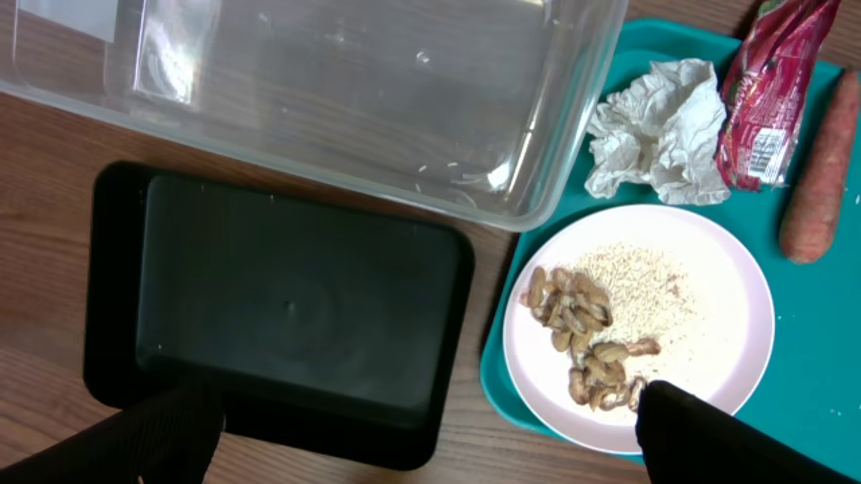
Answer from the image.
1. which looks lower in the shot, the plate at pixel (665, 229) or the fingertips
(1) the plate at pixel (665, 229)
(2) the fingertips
2
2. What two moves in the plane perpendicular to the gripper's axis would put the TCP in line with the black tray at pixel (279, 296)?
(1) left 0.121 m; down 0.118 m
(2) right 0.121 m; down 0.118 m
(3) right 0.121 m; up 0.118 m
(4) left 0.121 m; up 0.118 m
1
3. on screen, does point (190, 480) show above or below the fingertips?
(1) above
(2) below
2
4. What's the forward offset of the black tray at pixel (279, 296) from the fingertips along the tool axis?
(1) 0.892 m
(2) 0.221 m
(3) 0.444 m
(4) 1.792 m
2
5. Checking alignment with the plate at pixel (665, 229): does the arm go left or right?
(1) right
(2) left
1
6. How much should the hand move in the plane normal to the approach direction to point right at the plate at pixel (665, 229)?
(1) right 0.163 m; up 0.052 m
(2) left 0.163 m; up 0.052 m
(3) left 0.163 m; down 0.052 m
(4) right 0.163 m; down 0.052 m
4
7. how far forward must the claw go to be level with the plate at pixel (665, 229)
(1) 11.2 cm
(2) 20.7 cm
2
